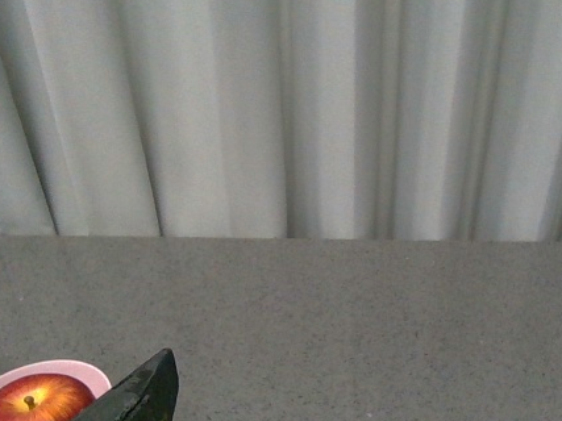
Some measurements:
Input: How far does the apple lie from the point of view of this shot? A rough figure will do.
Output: 35 cm
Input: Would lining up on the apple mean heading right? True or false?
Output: false
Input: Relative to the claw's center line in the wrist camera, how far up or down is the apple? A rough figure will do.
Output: down: 20 cm
